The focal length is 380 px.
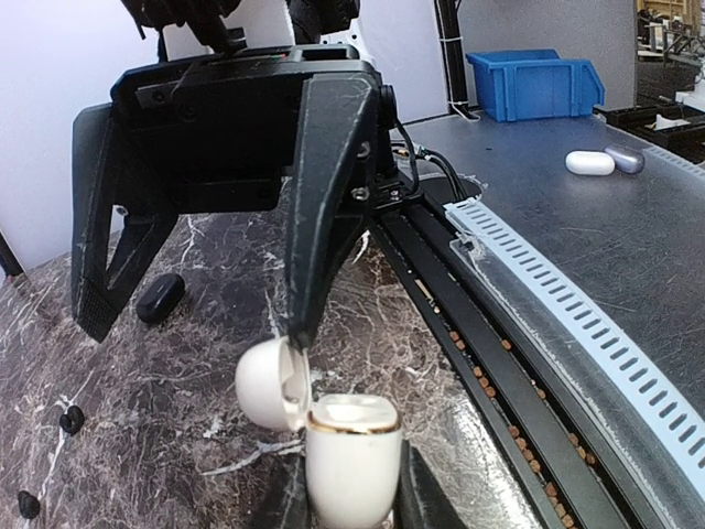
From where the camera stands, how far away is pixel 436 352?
10.05 inches

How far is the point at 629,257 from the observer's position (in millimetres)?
273

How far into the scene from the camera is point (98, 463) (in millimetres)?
220

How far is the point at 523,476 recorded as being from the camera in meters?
0.17

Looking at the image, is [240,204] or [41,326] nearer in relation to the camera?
[240,204]

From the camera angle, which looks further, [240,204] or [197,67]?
[240,204]

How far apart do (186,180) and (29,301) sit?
548mm

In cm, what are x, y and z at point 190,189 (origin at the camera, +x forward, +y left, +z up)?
(15.1, 6.6, 3.3)

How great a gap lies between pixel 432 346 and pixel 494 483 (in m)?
0.11

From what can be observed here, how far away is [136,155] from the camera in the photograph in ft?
0.42

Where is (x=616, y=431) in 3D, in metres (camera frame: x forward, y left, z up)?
(0.167, -0.160, -0.097)

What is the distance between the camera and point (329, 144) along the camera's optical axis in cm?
9.9

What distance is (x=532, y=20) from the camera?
0.77 meters

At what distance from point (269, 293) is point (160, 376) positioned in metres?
0.13

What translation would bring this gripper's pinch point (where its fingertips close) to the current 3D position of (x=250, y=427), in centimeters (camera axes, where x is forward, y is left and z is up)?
(14.2, 6.5, -5.4)

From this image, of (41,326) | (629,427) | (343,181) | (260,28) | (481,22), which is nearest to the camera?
(343,181)

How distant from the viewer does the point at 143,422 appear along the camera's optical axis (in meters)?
0.25

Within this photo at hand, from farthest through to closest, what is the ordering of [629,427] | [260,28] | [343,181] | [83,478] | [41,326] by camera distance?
[41,326] > [83,478] > [629,427] > [260,28] > [343,181]

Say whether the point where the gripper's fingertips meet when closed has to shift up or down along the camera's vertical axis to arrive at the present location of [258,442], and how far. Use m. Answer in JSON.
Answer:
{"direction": "down", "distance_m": 0.060}

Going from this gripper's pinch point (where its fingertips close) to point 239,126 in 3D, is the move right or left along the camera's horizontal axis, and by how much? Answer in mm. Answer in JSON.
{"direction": "left", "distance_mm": 40}

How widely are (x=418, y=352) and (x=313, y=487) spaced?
0.20m

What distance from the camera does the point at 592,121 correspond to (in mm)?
556

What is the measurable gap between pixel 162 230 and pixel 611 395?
0.872 feet

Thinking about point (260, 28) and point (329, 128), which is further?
point (260, 28)

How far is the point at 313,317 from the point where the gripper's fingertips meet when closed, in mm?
42

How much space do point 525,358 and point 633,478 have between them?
111 mm

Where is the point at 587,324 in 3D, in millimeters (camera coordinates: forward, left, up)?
(235, -178, -42)
